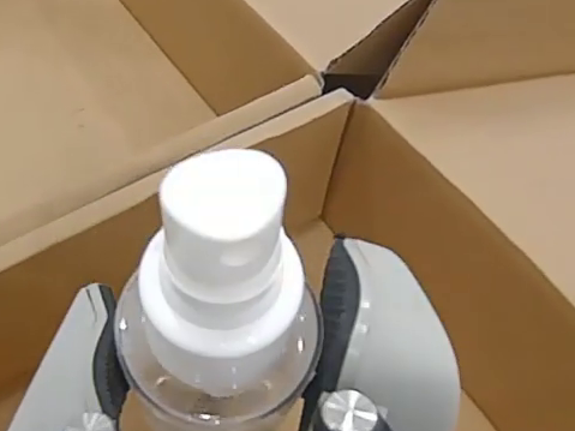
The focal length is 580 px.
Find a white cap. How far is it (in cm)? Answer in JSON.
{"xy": [223, 283], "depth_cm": 8.4}
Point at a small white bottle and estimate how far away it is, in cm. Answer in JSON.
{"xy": [217, 340], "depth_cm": 9.0}
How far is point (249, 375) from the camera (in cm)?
9.5
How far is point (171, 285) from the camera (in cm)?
8.8
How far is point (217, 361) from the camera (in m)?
0.091
